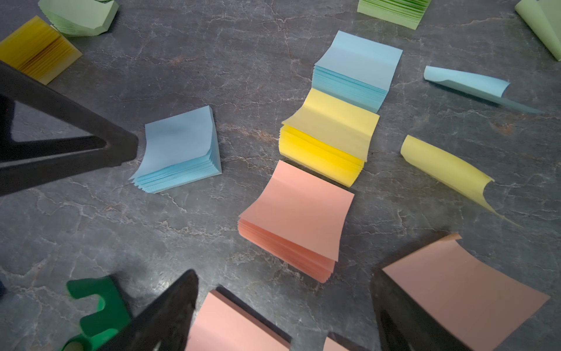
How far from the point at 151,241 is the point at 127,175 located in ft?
0.26

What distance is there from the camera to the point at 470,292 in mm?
152

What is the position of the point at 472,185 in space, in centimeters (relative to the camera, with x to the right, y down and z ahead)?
(17.1, 1.3, 17.6)

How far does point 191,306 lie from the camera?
0.09 metres

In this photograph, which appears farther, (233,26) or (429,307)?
(233,26)

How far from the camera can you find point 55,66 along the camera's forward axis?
0.27m

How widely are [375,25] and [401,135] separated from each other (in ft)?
0.48

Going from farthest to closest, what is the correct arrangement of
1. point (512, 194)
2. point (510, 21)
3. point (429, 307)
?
point (510, 21)
point (512, 194)
point (429, 307)

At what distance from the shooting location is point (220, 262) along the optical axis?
18.1cm

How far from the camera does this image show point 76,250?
0.20 metres

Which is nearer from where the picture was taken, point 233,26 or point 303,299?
point 303,299

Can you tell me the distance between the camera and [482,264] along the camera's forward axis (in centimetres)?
15.4

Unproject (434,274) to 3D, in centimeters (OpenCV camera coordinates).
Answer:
(12.3, 7.8, 15.8)

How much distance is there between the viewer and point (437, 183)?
0.600 feet

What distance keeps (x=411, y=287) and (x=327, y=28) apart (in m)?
0.28

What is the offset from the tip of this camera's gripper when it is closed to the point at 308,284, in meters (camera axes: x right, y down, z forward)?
(0.023, 0.040, 0.073)

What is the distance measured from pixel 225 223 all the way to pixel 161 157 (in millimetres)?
89

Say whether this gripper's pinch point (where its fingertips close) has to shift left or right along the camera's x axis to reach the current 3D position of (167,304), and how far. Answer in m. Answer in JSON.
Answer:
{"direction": "left", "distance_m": 0.043}

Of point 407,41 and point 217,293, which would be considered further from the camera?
point 407,41

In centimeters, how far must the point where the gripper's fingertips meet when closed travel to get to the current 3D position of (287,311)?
9.1

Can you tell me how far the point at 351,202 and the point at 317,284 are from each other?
0.07 m

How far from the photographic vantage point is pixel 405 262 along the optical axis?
0.16 m

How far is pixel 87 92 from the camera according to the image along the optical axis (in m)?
0.26

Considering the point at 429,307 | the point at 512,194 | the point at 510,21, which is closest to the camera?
the point at 429,307

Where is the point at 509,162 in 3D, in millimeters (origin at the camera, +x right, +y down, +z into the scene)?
(213, -7, 184)

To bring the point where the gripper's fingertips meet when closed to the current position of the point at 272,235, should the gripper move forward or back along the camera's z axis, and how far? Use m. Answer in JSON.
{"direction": "forward", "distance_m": 0.048}

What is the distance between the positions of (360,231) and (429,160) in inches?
3.60
